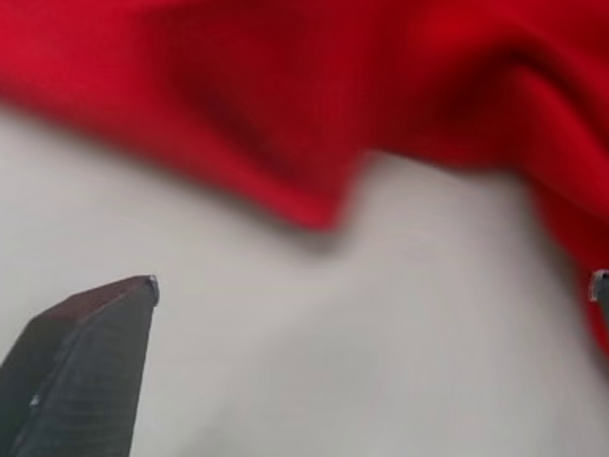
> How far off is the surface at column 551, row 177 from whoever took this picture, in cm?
14.3
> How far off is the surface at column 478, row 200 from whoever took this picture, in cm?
17.1
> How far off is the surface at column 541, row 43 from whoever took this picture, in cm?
15.2
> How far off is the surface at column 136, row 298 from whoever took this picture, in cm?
9.2
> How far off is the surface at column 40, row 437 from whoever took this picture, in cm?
6.0
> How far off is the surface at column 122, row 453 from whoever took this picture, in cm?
8.2
